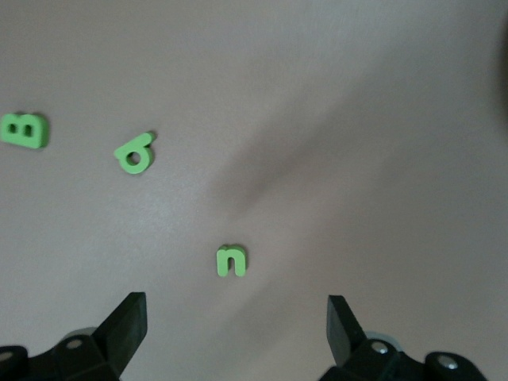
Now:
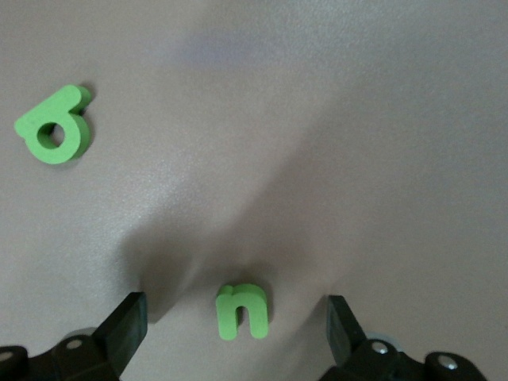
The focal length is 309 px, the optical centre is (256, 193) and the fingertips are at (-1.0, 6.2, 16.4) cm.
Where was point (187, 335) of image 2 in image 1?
[198, 274]
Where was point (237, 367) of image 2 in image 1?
[226, 293]
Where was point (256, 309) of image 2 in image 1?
[239, 259]
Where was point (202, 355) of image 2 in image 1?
[207, 286]
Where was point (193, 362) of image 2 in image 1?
[201, 289]
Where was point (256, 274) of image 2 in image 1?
[241, 239]
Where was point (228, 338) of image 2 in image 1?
[223, 275]
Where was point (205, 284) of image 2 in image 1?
[211, 244]
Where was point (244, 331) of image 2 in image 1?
[232, 272]
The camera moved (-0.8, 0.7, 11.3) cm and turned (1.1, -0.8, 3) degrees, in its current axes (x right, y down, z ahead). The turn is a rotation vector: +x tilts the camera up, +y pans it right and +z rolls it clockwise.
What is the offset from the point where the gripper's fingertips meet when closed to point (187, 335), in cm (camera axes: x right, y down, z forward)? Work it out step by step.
Same point in image 1: (198, 274)
Lens distortion: small
Corrected for the turn = (198, 274) rotated by (-1.1, 0.8, -3) degrees = (207, 283)
Parallax in y = 283 − 335 = -52 px
Pixels from centre = 283 − 193 = 90 px
Depth = (focal length × move down − pixels from centre × move ahead) ÷ parallax = (309 × 0.7 − 90 × 11.3) ÷ (-52) = (216.3 − 1017) ÷ (-52) = -800.7 ÷ (-52) = 15.4 cm
Right of the camera = (x − centre x) × depth ÷ focal length = (187 − 256) × 15.4 ÷ 309 = -3.4 cm
Down from the camera = (y − centre y) × depth ÷ focal length = (335 − 193) × 15.4 ÷ 309 = 7.1 cm
From the fingertips = (right, down, depth) − fingertips = (-3.4, 7.1, 15.4) − (-1.0, 6.2, 16.4) = (-2.4, 0.9, -1.0) cm
Between the fingers? maybe
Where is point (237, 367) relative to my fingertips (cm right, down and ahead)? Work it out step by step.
Same point in image 1: (226, 293)
Lens distortion: small
Corrected for the turn = (226, 293) rotated by (-1.1, 0.8, -3) degrees = (236, 301)
Parallax in y = 301 − 367 = -66 px
Pixels from centre = 301 − 193 = 108 px
Depth = (focal length × move down − pixels from centre × move ahead) ÷ parallax = (309 × 0.7 − 108 × 11.3) ÷ (-66) = (216.3 − 1220.4) ÷ (-66) = -1004.1 ÷ (-66) = 15.2 cm
Right of the camera = (x − centre x) × depth ÷ focal length = (237 − 256) × 15.2 ÷ 309 = -0.9 cm
Down from the camera = (y − centre y) × depth ÷ focal length = (367 − 193) × 15.2 ÷ 309 = 8.6 cm
From the fingertips = (right, down, depth) − fingertips = (-0.9, 8.6, 15.2) − (-1.0, 6.2, 16.4) = (0.1, 2.4, -1.2) cm
Between the fingers? no
